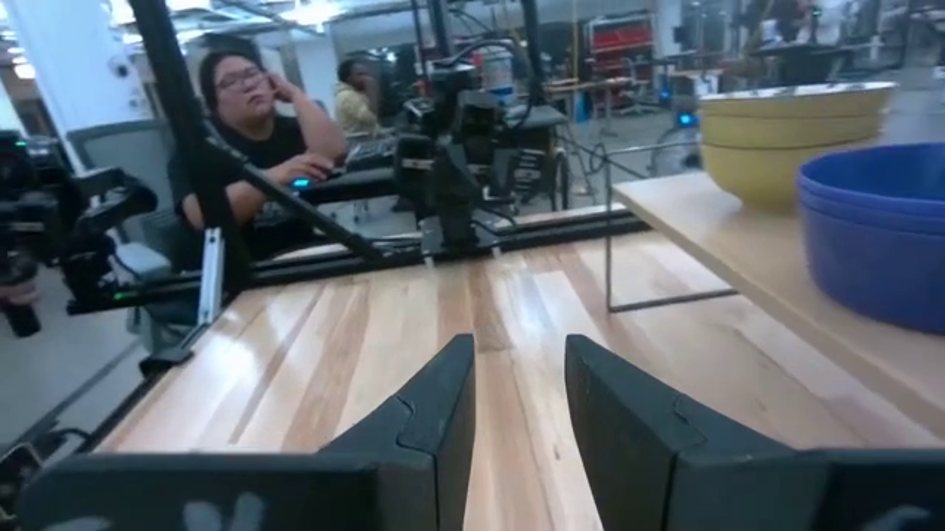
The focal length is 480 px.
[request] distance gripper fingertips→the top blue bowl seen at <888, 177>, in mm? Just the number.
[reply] 259
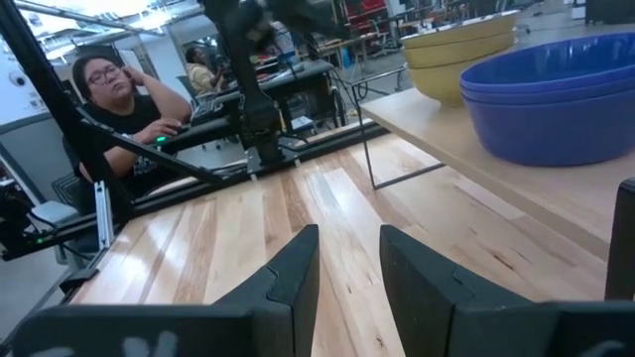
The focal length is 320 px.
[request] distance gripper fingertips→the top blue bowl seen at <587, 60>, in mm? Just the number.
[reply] 257
